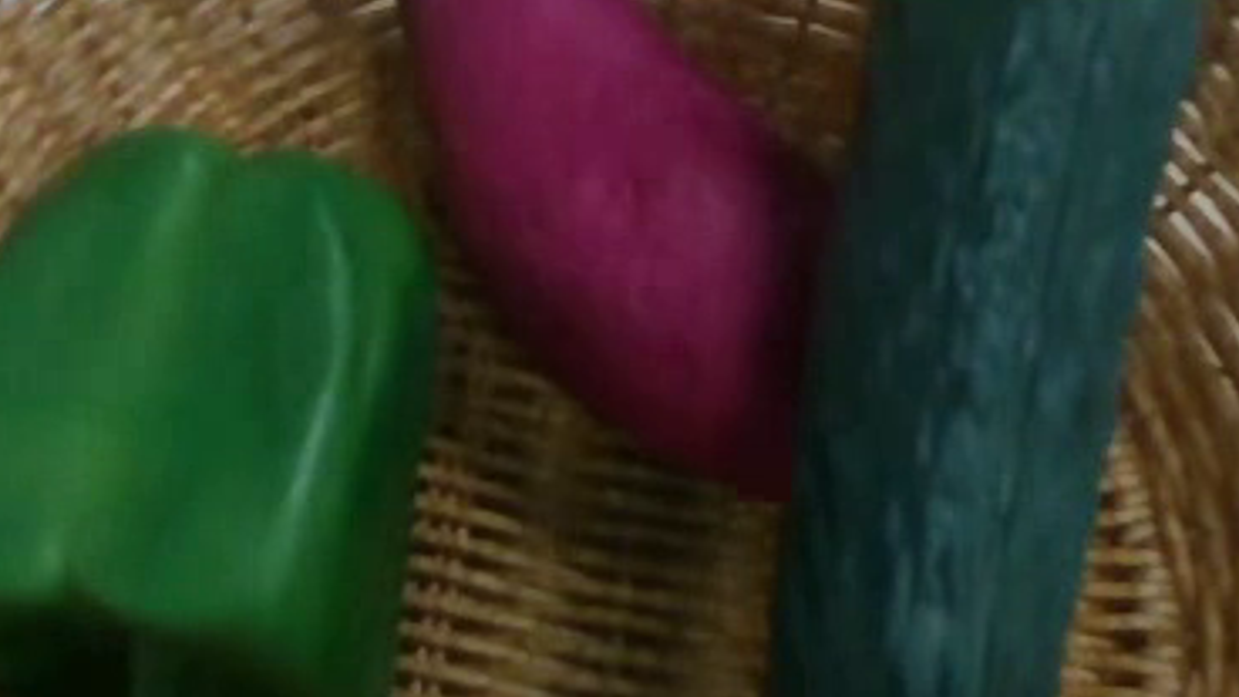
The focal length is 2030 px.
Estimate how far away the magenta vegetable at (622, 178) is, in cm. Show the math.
Real span: about 4.7 cm
Edges: (494, 309), (718, 80)
Apparent span = sqrt((718 - 494)^2 + (309 - 80)^2) = 320 px
Distance from the camera = focal length * real span / apparent span = 2030 * 4.7 / 320 = 29.8 cm
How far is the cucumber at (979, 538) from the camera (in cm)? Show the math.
Real span: about 3.6 cm
Edges: (793, 503), (1085, 559)
Apparent span = sqrt((1085 - 793)^2 + (559 - 503)^2) = 297 px
Distance from the camera = focal length * real span / apparent span = 2030 * 3.6 / 297 = 24.6 cm
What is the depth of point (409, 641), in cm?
31.9
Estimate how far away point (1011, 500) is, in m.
0.242
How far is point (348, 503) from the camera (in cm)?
27.0
